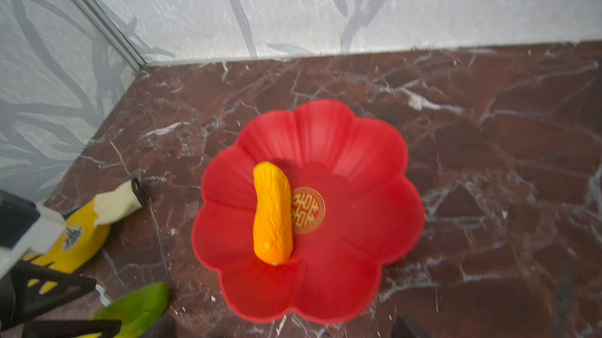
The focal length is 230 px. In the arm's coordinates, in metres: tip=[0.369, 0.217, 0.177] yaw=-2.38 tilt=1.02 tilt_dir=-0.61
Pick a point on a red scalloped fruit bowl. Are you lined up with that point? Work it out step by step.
Red scalloped fruit bowl: at (341, 155)
Spot straight below the gripper: (331, 331)
Gap right in the image ~ 0.038 m
Gap up in the image ~ 0.188 m
Image right, in the arm's axes = (cos(yaw), sin(yaw)) = (cos(-2.38), sin(-2.38)) = (-0.724, -0.690)
Image up, in the arm's axes = (-sin(yaw), cos(yaw)) = (0.690, -0.724)
Move = gap right * image right + gap up * image up = 0.038 * (-0.724, -0.690) + 0.188 * (0.690, -0.724) = (0.102, -0.162) m
Target = tip + move = (0.369, 0.217) + (0.102, -0.162) = (0.471, 0.055) m
Length of the move = sqrt(0.102**2 + (-0.162)**2) = 0.191 m
Lined up (within 0.02 m)? 0.191 >= 0.02, so no
